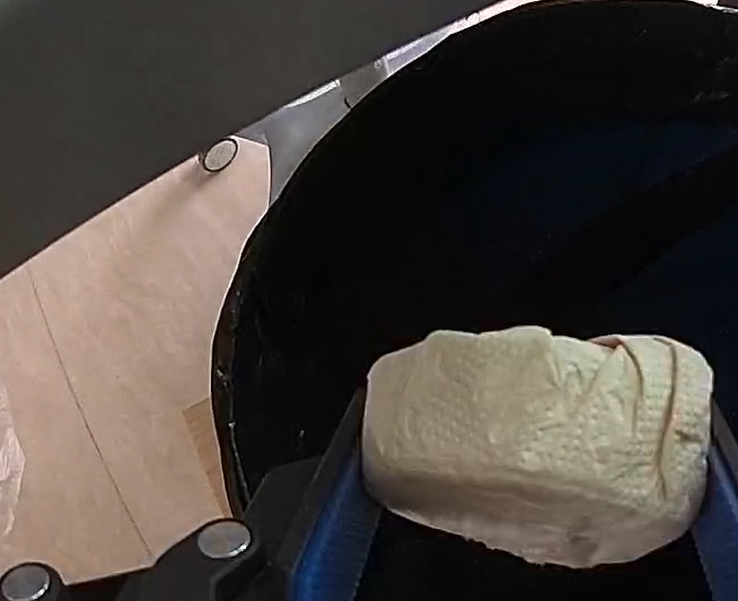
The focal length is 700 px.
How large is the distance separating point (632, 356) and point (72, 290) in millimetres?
992

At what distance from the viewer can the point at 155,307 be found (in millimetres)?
929

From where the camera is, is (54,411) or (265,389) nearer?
(265,389)

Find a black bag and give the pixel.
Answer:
[627,207]

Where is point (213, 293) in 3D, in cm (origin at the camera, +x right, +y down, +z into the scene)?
(-21.0, -0.8, 92.1)

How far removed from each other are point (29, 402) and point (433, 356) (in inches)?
38.57

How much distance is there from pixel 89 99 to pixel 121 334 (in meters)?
0.91

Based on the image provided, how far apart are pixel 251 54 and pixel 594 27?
14.8 centimetres

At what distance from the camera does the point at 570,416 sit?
87 mm

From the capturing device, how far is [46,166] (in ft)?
0.26

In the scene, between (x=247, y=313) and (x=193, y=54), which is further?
(x=247, y=313)

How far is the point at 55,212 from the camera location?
87mm

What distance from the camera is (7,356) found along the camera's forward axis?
0.95 meters

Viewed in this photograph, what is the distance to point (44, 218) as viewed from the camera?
8.7 cm

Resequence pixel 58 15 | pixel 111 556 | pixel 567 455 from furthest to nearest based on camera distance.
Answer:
1. pixel 111 556
2. pixel 567 455
3. pixel 58 15

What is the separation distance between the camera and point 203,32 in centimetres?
7.4

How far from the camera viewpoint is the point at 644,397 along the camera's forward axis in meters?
0.09

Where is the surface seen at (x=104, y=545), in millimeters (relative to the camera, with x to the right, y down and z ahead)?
(-363, 320, 840)
